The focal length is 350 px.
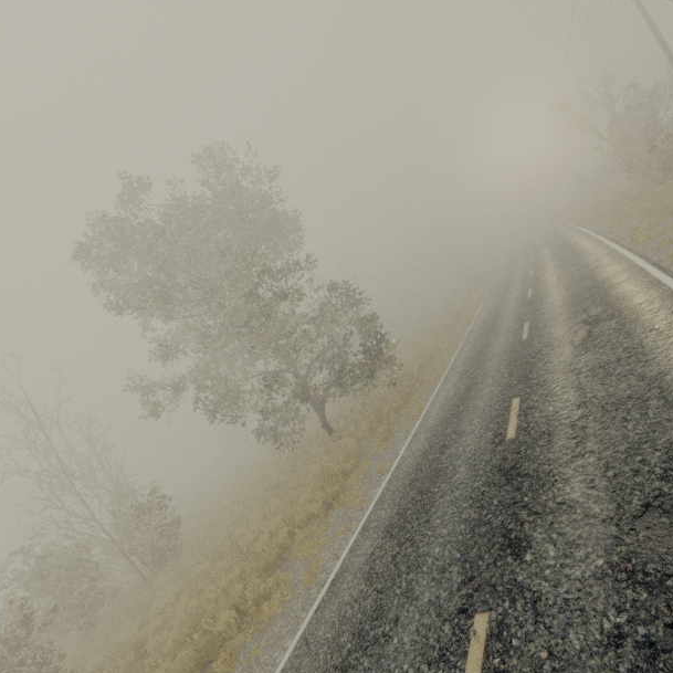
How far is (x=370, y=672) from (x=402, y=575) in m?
1.36

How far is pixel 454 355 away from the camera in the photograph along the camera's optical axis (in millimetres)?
16429

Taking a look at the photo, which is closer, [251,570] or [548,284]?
[251,570]

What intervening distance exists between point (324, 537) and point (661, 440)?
7.42 meters

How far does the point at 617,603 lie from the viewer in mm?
3134

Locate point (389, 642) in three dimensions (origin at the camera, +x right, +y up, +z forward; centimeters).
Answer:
(67, -388, 441)

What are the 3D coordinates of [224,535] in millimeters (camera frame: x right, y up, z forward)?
(-4576, -8165, 14436)

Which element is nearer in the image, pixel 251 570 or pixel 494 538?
pixel 494 538

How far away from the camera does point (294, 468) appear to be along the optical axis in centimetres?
1729

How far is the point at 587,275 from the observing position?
13218 millimetres

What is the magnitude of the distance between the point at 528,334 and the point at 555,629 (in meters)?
9.66

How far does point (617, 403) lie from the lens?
5.59 m

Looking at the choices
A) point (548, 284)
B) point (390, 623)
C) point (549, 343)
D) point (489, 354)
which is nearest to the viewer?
point (390, 623)

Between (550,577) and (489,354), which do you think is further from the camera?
(489,354)

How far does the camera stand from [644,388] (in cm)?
551

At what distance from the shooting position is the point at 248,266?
12.2 metres

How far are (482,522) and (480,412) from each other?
3.84 meters

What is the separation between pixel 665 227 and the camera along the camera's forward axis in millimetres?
12855

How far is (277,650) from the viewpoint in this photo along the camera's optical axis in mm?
6213

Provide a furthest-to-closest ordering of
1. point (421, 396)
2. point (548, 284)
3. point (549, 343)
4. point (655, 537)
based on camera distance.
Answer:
point (548, 284) → point (421, 396) → point (549, 343) → point (655, 537)

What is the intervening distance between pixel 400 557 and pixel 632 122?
91.9ft
